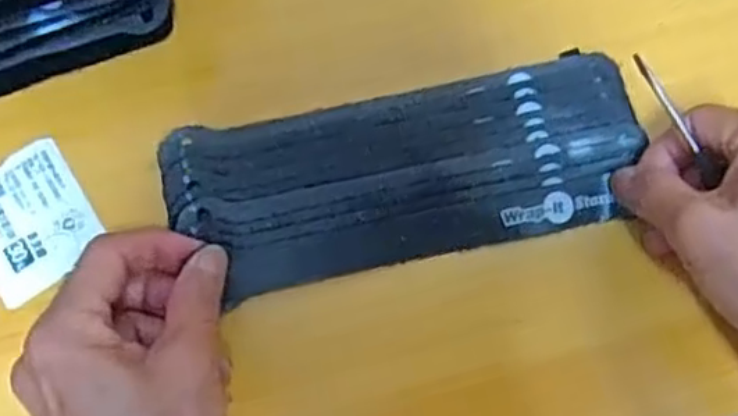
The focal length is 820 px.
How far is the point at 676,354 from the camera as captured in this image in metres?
0.329

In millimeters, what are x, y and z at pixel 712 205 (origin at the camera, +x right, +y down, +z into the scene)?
(121, -1, 283)

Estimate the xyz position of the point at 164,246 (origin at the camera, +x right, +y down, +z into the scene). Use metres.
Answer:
(-0.080, 0.015, 0.326)

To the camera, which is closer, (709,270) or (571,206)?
(709,270)

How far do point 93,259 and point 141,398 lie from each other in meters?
0.057

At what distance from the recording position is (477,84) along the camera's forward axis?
0.356m

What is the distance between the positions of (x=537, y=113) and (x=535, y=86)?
0.012 meters

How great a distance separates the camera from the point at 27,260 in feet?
1.157

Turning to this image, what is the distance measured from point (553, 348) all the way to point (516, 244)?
0.046m

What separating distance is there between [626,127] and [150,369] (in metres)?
0.212

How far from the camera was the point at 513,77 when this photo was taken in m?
0.355

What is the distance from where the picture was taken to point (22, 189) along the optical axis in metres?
0.360

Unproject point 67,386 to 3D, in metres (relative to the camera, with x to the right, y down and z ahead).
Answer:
(-0.099, 0.058, 0.277)

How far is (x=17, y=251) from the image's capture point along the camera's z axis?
352 mm

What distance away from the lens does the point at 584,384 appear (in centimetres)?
33.6

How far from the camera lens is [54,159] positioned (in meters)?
0.362

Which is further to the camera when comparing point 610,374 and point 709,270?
point 610,374

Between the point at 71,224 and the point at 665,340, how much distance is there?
252 millimetres

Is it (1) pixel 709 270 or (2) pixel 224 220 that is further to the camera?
(2) pixel 224 220

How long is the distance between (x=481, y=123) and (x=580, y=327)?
95 millimetres

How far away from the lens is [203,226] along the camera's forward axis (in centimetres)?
34.1
